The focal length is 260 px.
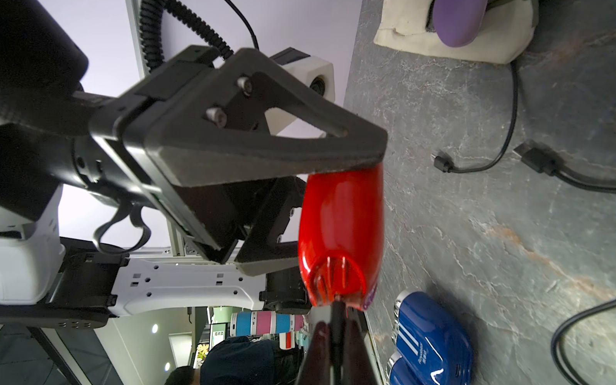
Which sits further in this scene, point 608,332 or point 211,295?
point 211,295

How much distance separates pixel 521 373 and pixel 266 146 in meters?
0.187

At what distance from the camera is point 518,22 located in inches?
5.51

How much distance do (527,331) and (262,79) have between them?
0.619 feet

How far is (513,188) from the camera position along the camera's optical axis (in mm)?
151

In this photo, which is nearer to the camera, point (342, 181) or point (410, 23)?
point (342, 181)

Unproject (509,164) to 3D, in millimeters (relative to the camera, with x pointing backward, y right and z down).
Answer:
(-154, 129, -16)

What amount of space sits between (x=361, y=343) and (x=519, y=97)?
167mm

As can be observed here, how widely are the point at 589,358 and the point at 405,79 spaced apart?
0.266m

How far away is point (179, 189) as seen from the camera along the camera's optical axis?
0.336 feet

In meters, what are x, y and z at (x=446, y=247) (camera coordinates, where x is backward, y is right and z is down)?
(-0.210, 0.118, 0.043)

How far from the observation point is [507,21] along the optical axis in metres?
0.146

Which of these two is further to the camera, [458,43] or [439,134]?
[439,134]

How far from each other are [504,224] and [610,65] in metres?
0.090

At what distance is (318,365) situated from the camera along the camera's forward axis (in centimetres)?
6.8

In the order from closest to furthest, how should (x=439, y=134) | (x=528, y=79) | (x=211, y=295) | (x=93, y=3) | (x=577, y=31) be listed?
1. (x=577, y=31)
2. (x=528, y=79)
3. (x=439, y=134)
4. (x=211, y=295)
5. (x=93, y=3)

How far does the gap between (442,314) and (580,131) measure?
5.54 inches

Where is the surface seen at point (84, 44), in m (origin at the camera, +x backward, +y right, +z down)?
(-0.514, -0.405, -0.252)

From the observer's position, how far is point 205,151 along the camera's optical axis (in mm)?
86

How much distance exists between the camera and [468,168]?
18.8 centimetres

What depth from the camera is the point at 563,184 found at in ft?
0.401

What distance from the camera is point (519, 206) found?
0.146m

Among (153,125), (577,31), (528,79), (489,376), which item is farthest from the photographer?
(489,376)
